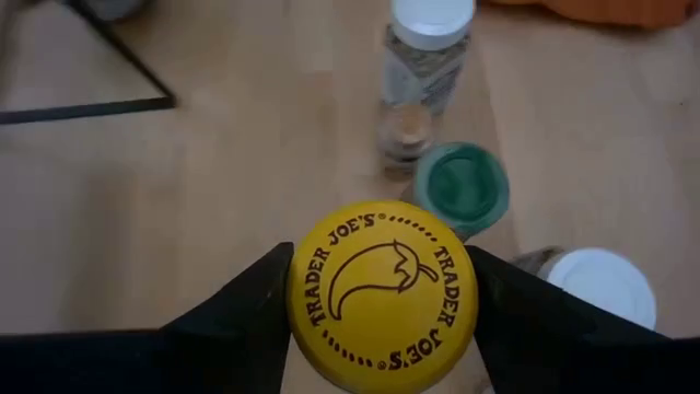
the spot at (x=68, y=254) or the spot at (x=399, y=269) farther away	the spot at (x=68, y=254)
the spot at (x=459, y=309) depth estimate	3.0 in
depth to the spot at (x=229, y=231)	10.5 in
